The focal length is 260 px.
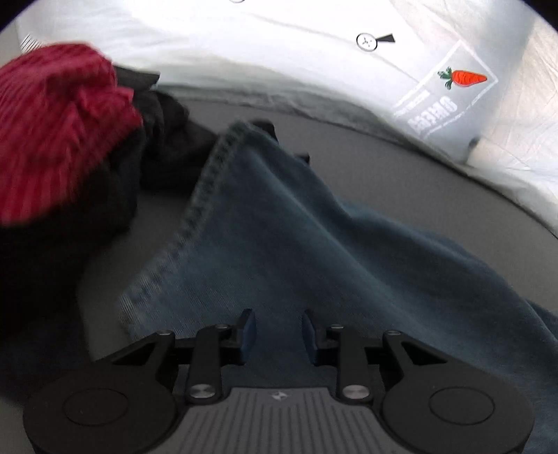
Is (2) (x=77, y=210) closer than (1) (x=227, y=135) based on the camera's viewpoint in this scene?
Yes

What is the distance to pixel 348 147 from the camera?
0.324 metres

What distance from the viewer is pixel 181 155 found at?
0.735 feet

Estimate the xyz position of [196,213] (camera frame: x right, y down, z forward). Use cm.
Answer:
(-6.3, -3.0, 18.7)

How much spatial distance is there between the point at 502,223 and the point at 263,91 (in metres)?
0.435

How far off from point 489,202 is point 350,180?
0.272 metres

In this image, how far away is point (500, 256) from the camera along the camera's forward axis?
0.260 meters

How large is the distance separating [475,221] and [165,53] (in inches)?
21.79

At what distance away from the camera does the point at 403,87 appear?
0.285m

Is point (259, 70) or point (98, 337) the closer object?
point (98, 337)

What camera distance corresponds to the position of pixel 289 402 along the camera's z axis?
0.057 m

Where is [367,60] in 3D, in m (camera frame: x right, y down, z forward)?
(0.117, -0.262, 0.270)

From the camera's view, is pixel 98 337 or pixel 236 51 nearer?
pixel 98 337

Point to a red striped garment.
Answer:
(59, 133)

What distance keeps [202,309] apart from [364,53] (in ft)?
1.177

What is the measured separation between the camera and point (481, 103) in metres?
0.249

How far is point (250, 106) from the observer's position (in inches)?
14.20

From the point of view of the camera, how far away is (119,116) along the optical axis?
168 millimetres
